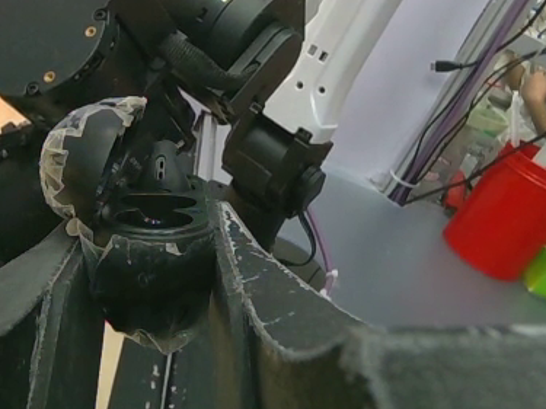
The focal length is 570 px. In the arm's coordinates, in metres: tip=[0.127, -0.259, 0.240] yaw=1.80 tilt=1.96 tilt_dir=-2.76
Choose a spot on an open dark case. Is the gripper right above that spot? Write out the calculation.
Open dark case: pixel (153, 214)
Where the gripper would land: below the picture
Error right in the picture ≈ -0.007 m
Error up in the picture ≈ -0.028 m, ignoring height (the point only appears above the landing spot because of the viewpoint)
Picture right, in the arm's axes = (cos(yaw), sin(yaw)) = (cos(1.80), sin(1.80)) = (-0.227, 0.974)
Picture up, in the arm's axes = (-sin(yaw), cos(yaw)) = (-0.974, -0.227)
Move = error right × picture right + error up × picture up = -0.007 × (-0.227, 0.974) + (-0.028) × (-0.974, -0.227) = (0.029, 0.000) m
New position = tip + move = (0.127, -0.259) + (0.029, 0.000) = (0.156, -0.259) m
Distance to move = √(0.029² + 0.000²) = 0.029 m
Lined up (within 0.02 m)? 0.029 ≥ 0.02, so no
